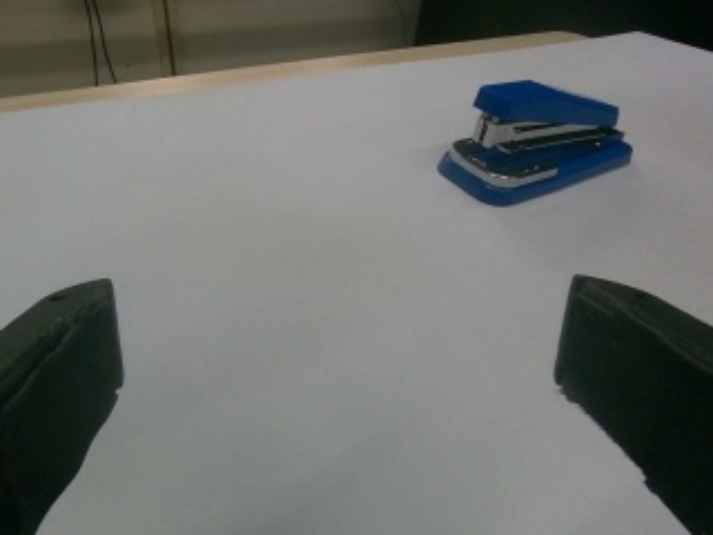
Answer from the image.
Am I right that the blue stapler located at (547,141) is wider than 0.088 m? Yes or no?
no

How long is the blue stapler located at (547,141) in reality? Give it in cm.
11.3 cm

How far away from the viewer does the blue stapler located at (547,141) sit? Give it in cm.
29.1 cm

